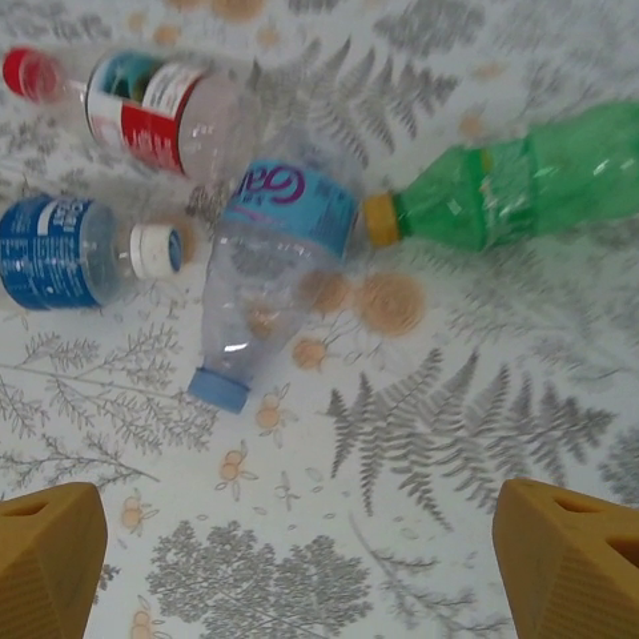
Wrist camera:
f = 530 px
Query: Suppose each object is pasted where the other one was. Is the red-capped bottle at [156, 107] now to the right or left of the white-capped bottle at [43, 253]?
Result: left
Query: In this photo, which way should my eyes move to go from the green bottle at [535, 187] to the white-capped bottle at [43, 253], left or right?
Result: left
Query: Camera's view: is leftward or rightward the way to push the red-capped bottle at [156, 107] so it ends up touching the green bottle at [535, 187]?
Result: rightward
